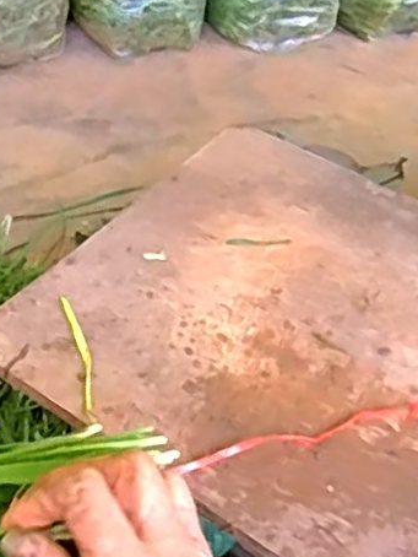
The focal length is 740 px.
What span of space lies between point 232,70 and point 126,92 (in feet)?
0.849

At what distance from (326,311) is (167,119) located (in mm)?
920

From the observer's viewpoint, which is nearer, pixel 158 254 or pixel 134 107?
pixel 158 254

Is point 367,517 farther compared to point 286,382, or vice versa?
point 286,382

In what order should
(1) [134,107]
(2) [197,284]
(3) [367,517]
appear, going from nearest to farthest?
(3) [367,517]
(2) [197,284]
(1) [134,107]

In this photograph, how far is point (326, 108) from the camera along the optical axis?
156.3 centimetres

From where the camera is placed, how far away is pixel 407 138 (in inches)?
62.09

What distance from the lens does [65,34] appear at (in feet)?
5.071

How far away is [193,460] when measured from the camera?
48.8 cm

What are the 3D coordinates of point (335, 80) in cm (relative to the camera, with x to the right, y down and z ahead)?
(27.9, -44.2, 165.4)

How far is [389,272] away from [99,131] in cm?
84.6

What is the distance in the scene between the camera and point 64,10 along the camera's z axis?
4.864 ft

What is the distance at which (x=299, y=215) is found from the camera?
70.3cm

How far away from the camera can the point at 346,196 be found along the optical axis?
736 mm

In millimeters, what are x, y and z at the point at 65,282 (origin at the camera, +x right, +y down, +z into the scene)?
(-115, 3, 582)

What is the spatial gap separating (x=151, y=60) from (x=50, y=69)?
233 mm

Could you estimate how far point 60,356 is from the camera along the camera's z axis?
20.94 inches

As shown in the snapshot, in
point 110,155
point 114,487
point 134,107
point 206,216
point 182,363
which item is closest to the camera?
point 114,487

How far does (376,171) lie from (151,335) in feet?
2.572

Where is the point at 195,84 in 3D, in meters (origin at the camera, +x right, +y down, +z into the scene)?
(-0.029, -0.417, 1.563)

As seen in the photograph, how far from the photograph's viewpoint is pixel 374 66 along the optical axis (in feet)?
5.733

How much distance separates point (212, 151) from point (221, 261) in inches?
6.62

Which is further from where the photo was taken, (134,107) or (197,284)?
(134,107)
